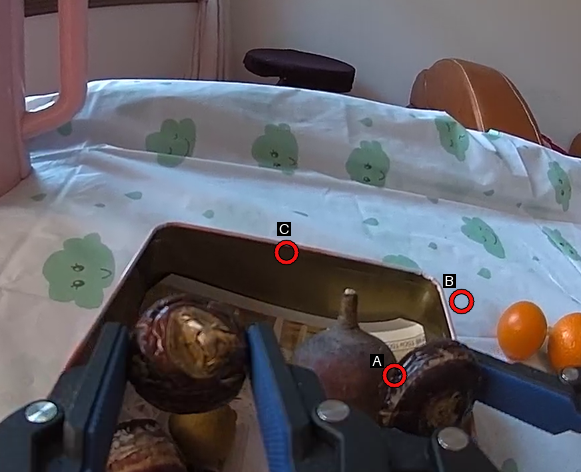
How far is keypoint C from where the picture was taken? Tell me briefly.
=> The distance from the camera to keypoint C is 20.2cm.
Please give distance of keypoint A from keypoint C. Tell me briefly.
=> Measured point to point, keypoint A and keypoint C are 9.3cm apart.
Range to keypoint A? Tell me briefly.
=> Seen from the camera, keypoint A lies at a depth of 12.5cm.
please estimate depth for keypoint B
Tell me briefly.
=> Keypoint B appears at a camera distance of 26.5cm.
